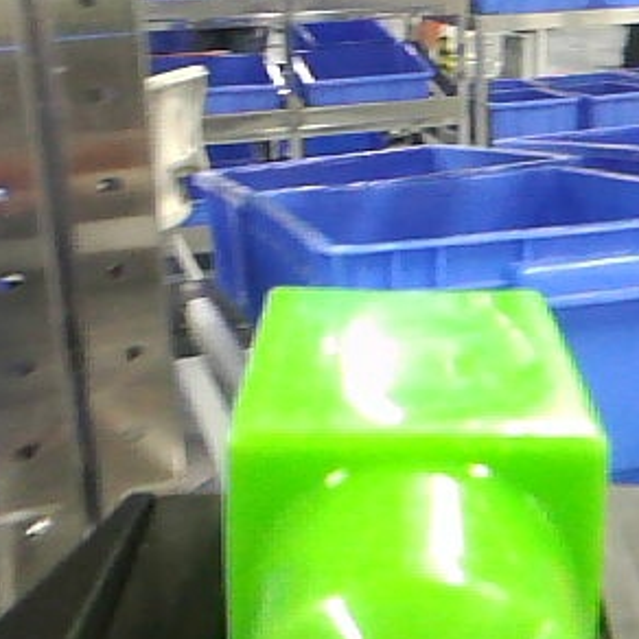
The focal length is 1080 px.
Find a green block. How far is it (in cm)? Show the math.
Location: (412, 434)
Edges: (224, 556), (602, 556)
Apparent size = 602 - 224 = 378 px
Actual size ≈ 3.0 cm
Depth = focal length * actual size / apparent size = 1080 * 3.0 / 378 = 8.6 cm
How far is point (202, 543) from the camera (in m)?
0.11
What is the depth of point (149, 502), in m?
0.11
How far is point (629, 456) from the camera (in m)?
0.66
